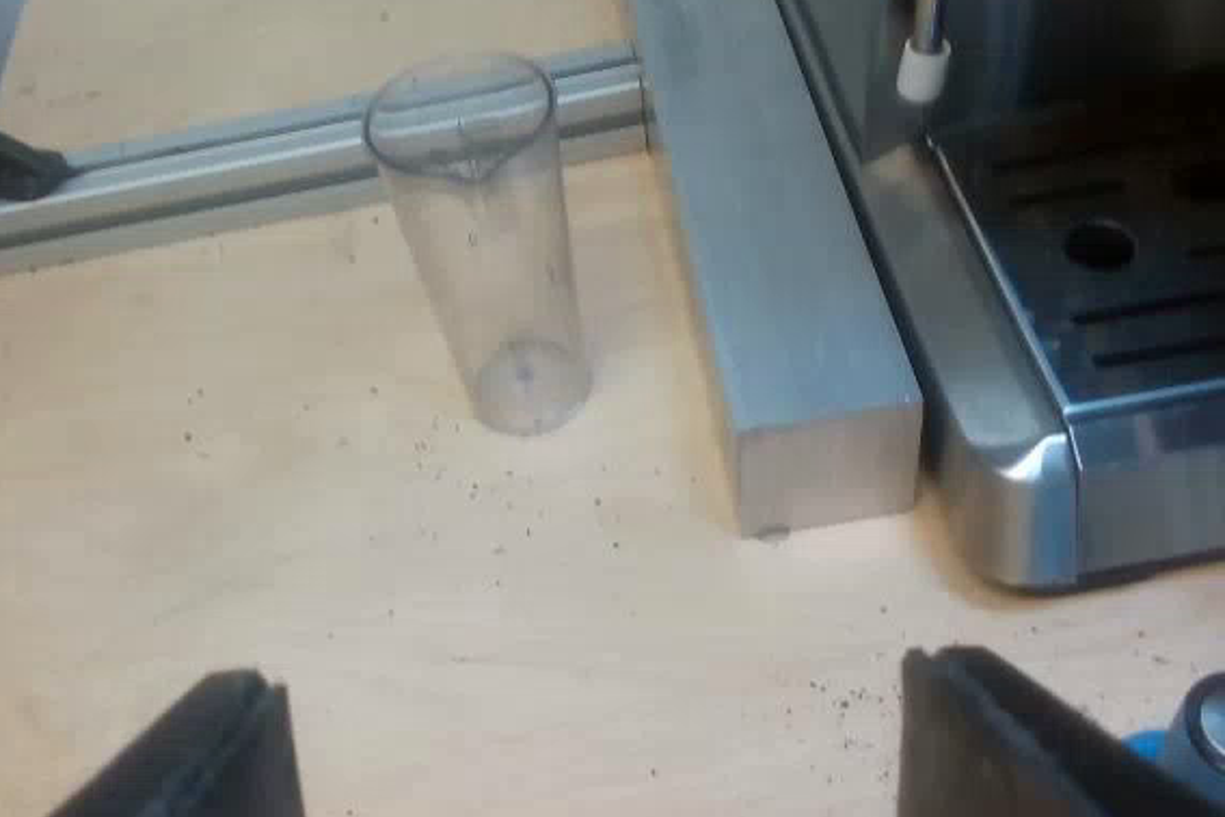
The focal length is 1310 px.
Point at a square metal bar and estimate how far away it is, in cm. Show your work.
Location: (772, 290)
Edge pixels: (680, 223), (842, 187)
Apparent size = √((842 - 680)² + (223 - 187)²) = 166 px
Real size ≈ 5.1 cm
Distance = focal length × real size / apparent size = 1310 × 5.1 / 166 = 40.2 cm
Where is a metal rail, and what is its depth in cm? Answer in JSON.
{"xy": [167, 182], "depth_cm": 49.6}
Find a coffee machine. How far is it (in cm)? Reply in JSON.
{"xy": [1096, 269], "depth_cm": 36.6}
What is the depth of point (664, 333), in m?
0.45
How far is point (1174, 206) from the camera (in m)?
0.37
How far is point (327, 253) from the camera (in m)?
0.49
